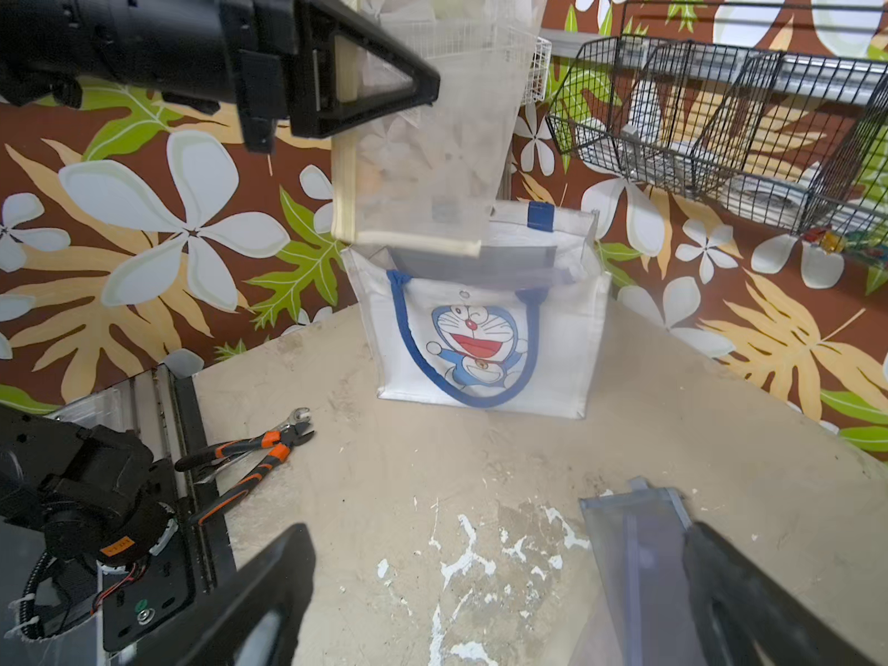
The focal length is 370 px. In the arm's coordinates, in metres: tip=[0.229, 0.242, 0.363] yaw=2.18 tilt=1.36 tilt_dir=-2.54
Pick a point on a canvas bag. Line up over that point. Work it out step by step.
Canvas bag: at (560, 357)
Spot straight below the gripper: below the picture
Offset right in the picture: about 0.081 m
Offset up in the picture: about 0.320 m
Picture right, in the arm's axes = (cos(yaw), sin(yaw)) = (cos(2.18), sin(2.18)) = (-0.572, 0.820)
Picture up, in the arm's axes = (-sin(yaw), cos(yaw)) = (-0.820, -0.572)
Move = offset right * picture right + offset up * picture up = 0.081 * (-0.572, 0.820) + 0.320 * (-0.820, -0.572) = (-0.309, -0.117) m
Target = tip + move = (0.229, 0.242) + (-0.309, -0.117) = (-0.080, 0.125) m
Length of the move = sqrt((-0.309)^2 + (-0.117)^2) = 0.330 m
Lined up to begin with (within 0.02 m)? 0.330 >= 0.02, so no
